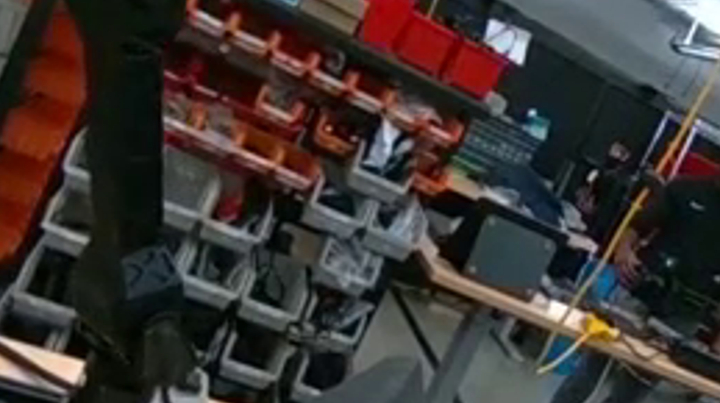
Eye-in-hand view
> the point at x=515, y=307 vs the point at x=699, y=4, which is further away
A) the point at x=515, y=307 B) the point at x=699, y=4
B
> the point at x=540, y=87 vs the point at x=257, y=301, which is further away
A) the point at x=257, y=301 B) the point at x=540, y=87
B
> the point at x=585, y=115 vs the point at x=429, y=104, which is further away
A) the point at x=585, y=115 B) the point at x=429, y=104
A
